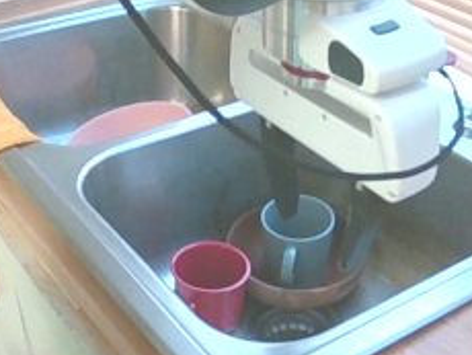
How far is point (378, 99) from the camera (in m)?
0.499
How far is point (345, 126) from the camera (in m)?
0.549
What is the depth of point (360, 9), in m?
0.505
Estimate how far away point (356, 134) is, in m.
0.542
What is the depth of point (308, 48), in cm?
51.5
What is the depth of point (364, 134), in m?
0.535
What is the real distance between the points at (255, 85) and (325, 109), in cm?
8.6
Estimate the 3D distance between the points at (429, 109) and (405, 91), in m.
0.021
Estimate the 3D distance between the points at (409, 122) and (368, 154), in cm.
4.4
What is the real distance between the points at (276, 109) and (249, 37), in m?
0.057
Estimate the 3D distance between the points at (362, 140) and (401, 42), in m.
0.071
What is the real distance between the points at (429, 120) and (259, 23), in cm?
15.7
